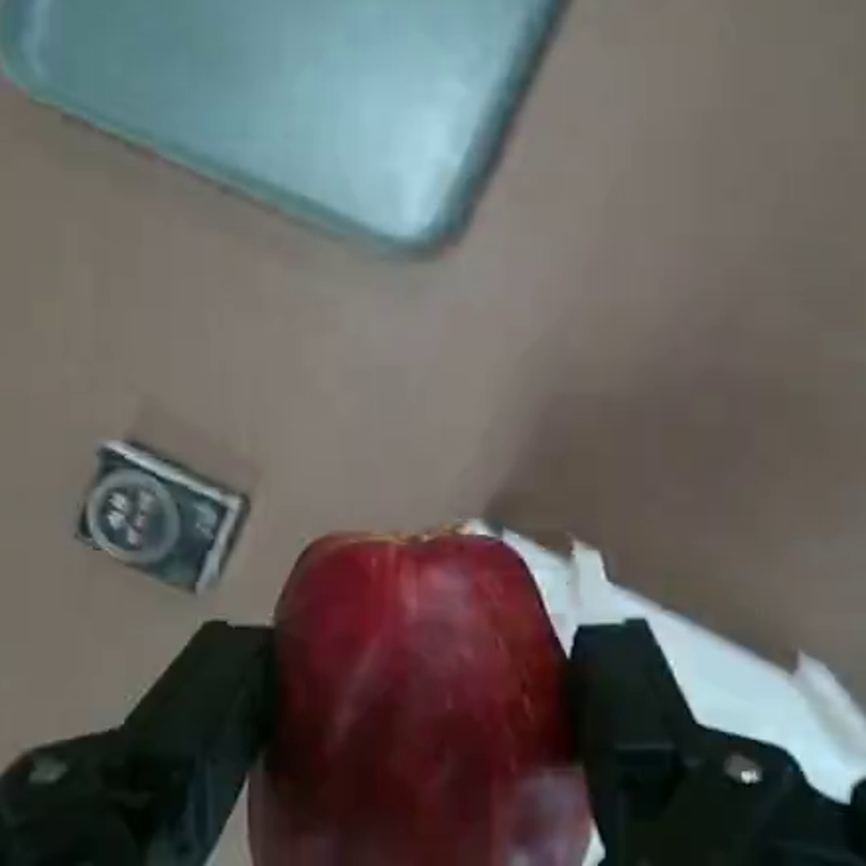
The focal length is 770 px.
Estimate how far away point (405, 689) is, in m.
0.119
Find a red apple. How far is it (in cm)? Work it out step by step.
Pixel: (425, 752)
Endpoints: (281, 699), (563, 699)
Size in pixels = 563 - 281 = 282 px
Physical size: about 4.7 cm
Depth = focal length * physical size / size in pixels = 770 * 4.7 / 282 = 12.8 cm
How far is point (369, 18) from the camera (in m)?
0.373
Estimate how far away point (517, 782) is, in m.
0.121
